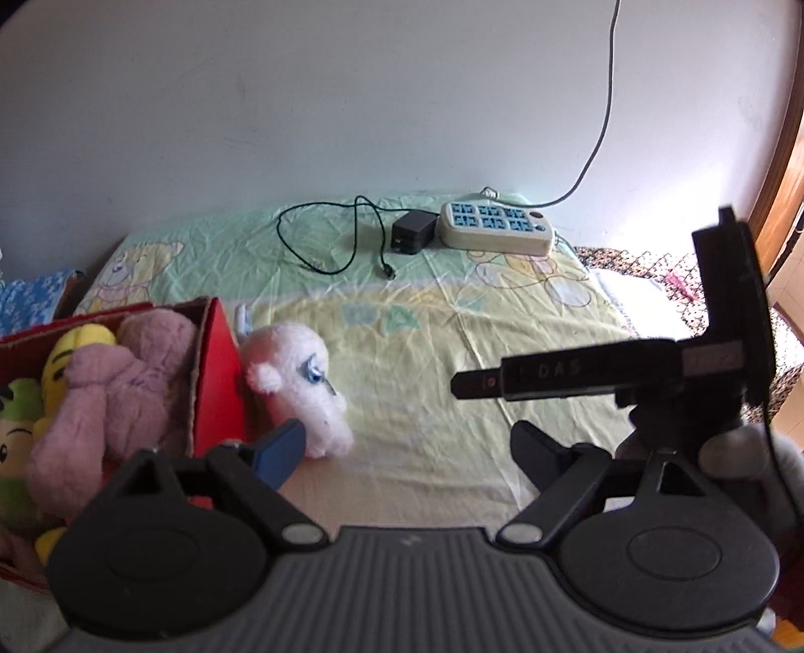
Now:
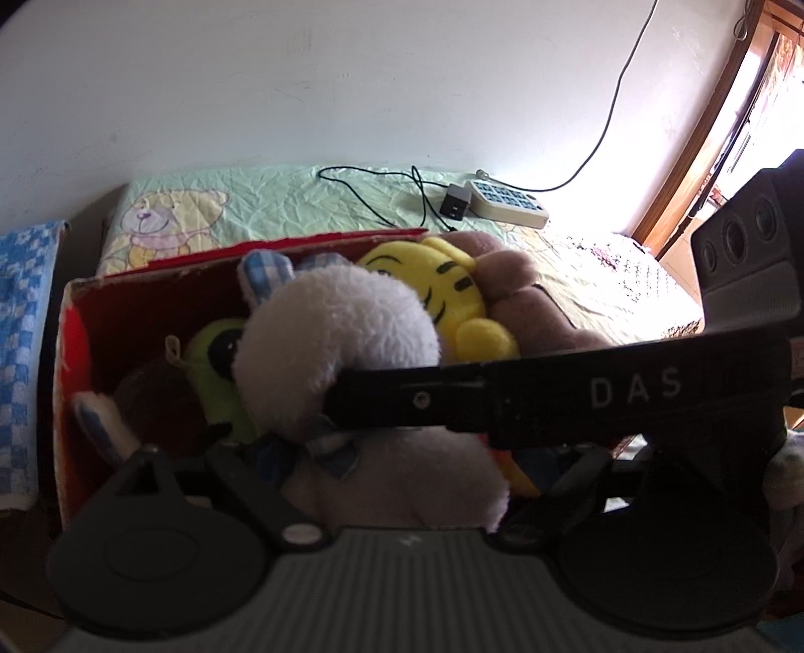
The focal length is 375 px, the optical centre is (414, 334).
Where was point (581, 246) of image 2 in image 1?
[649, 273]
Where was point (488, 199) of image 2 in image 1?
[457, 224]
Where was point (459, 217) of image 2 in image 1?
[410, 251]
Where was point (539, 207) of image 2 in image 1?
[539, 227]
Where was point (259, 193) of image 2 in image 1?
[210, 242]
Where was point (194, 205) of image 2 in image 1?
[153, 258]
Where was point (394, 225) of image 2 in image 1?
[316, 268]
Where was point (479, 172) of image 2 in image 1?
[485, 190]
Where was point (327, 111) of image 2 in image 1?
[282, 149]
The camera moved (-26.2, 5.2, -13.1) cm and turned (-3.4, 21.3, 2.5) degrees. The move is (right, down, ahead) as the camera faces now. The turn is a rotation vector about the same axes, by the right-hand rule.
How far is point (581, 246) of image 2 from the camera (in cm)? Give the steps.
In image 1: (649, 273)
Lens distortion: too large to triangulate
Depth by eye ≈ 102.7 cm
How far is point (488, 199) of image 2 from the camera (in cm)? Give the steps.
In image 1: (457, 224)
Lens distortion: too large to triangulate
Depth by eye ≈ 61.2 cm
